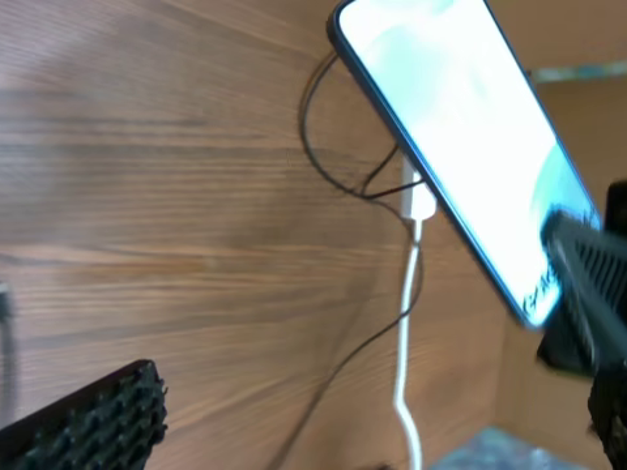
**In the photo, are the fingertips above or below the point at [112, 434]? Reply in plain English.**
In the photo, the fingertips are above the point at [112, 434].

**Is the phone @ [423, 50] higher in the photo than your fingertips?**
Yes.

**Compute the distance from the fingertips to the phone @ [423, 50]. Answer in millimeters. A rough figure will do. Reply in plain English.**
Approximately 126 millimeters.

